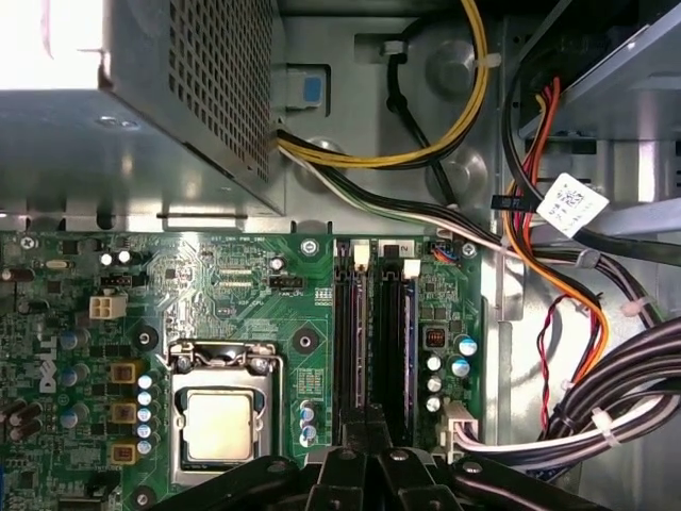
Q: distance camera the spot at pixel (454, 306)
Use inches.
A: The depth is 7.6 inches.
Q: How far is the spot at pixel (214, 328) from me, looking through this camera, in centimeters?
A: Somewhere near 19.4 centimeters.
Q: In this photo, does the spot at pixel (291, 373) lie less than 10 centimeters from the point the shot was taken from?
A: no
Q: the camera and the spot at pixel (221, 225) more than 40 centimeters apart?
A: no
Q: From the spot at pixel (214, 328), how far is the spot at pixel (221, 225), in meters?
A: I'd say 0.048 meters.
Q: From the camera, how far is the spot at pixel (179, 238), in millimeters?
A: It's 196 millimeters away.
